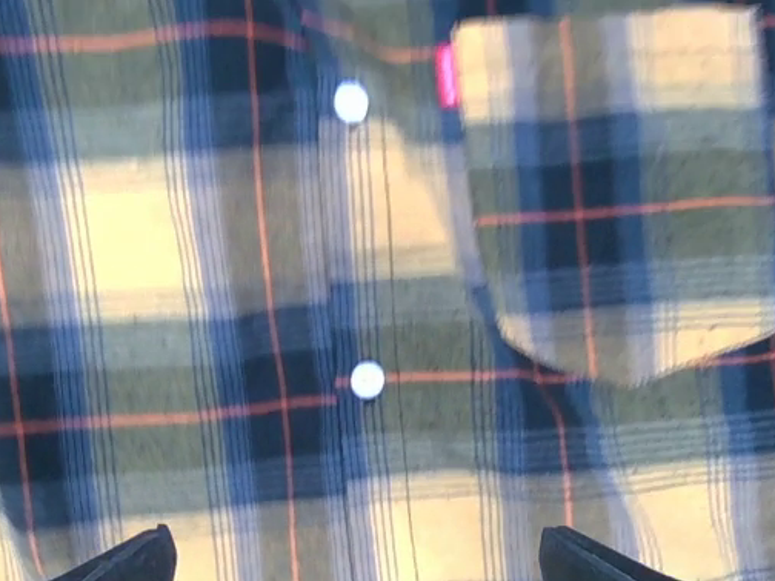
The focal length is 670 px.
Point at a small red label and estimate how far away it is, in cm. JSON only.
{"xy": [448, 85], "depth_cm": 26.1}
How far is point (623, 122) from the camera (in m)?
0.261
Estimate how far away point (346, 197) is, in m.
0.261
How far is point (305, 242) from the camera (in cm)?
26.0
